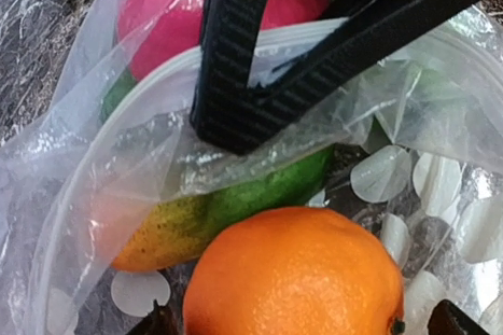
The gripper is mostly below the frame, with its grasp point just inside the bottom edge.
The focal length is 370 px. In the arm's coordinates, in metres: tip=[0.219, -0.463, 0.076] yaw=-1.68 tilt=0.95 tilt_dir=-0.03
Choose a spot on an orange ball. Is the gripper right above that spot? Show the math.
Orange ball: pixel (294, 299)
Where the gripper would land: (304, 325)
Error right in the picture ≈ 0.000 m
Error up in the picture ≈ 0.007 m
Picture right, in the arm's axes = (cos(yaw), sin(yaw)) = (cos(-1.68), sin(-1.68)) = (-0.109, -0.994)
Picture up, in the arm's axes = (-sin(yaw), cos(yaw)) = (0.994, -0.109)
Move = error right × picture right + error up × picture up = 0.000 × (-0.109, -0.994) + 0.007 × (0.994, -0.109) = (0.007, -0.001) m
Target = tip + move = (0.219, -0.463) + (0.007, -0.001) = (0.226, -0.464) m
Distance to move = √(0.007² + (-0.001)²) = 0.007 m
Lined up (within 0.02 m)? 0.007 < 0.02, so yes
